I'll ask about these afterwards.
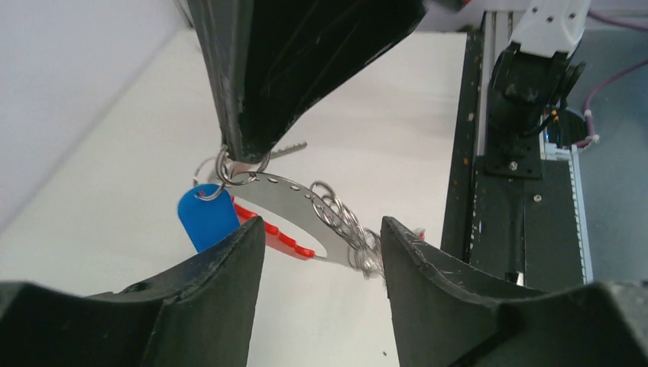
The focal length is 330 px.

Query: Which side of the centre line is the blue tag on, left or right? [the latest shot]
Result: left
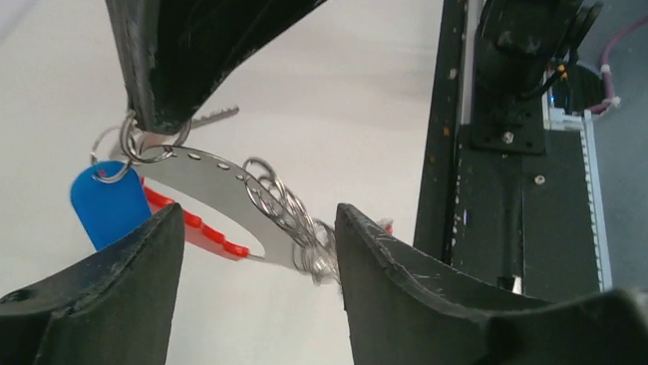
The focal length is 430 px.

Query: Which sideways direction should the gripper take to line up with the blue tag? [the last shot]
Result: left
